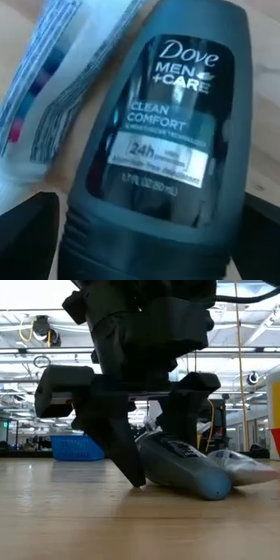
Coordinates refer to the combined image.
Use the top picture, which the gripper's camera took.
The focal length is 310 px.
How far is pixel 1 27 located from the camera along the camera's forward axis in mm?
115

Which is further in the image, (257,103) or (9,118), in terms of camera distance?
(257,103)

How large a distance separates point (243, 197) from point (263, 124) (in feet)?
0.119

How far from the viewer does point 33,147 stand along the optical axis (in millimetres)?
92

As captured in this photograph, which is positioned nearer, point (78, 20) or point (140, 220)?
point (140, 220)

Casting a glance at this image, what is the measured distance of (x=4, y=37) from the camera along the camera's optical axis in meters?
0.115

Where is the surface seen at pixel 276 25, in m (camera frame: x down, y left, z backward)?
(-0.039, -0.046, -0.110)

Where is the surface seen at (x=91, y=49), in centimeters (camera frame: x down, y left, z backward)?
(-2.8, 1.5, -9.6)

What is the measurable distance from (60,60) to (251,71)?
55 mm

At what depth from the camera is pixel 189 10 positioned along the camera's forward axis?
88 mm

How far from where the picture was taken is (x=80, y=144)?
0.112m

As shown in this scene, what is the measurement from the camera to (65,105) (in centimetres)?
9.8

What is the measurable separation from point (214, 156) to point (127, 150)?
0.84 inches

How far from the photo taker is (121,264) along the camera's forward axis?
0.073 meters

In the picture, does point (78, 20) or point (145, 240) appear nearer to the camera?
point (145, 240)

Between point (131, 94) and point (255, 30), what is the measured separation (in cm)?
5.6

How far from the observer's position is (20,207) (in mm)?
84
